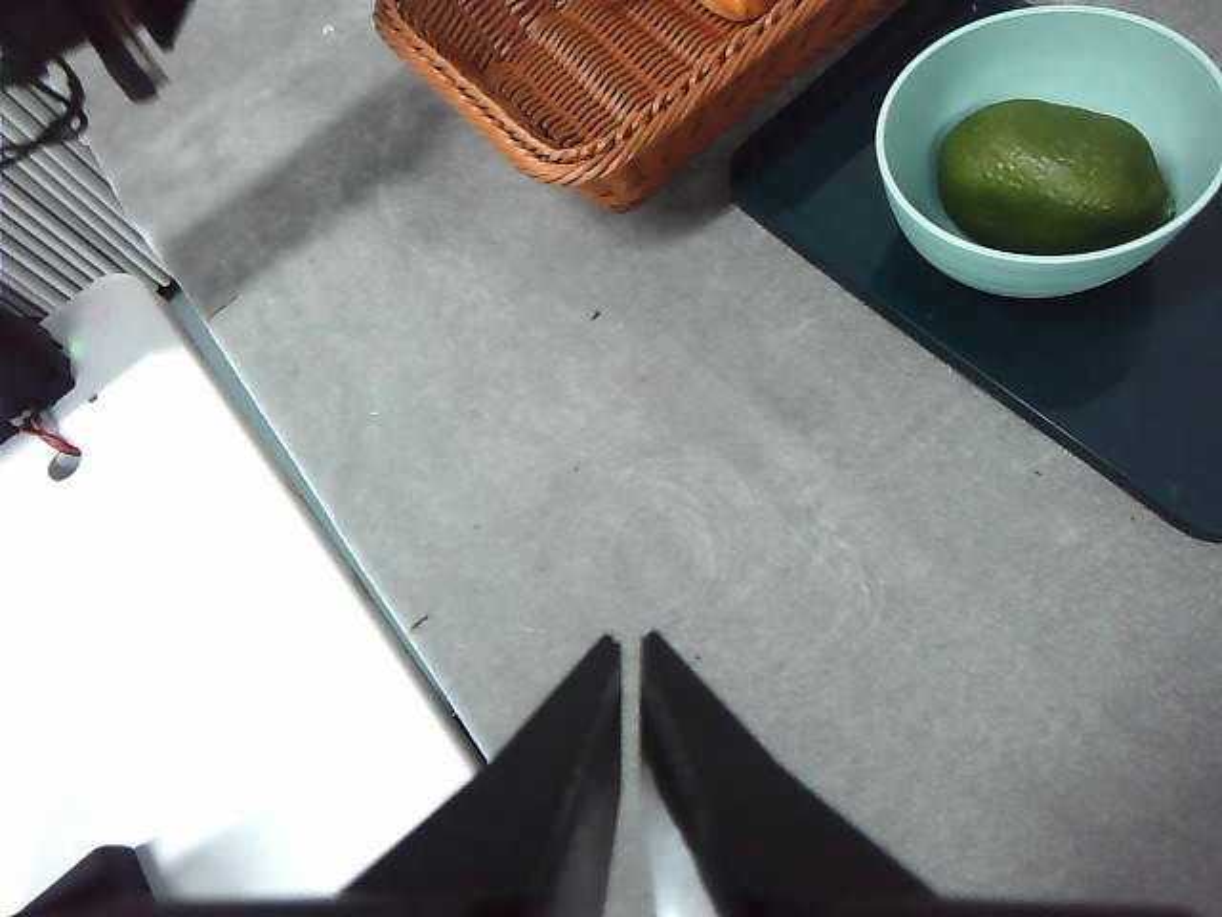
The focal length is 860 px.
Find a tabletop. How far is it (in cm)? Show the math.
Pixel: (764, 574)
Edges: (467, 718), (819, 273)
Span in the image = sqrt((819 - 467)^2 + (718 - 273)^2) = 567 px
Actual span: about 23.9 cm
Depth = focal length * actual span / span in the image = 860 * 23.9 / 567 = 36.3 cm
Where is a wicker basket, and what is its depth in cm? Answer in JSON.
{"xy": [573, 85], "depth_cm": 45.7}
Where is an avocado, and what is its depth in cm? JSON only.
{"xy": [1051, 176], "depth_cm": 30.9}
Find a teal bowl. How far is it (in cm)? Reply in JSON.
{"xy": [917, 85], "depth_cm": 33.8}
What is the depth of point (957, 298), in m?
0.356
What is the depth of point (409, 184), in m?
0.468
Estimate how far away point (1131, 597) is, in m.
0.298
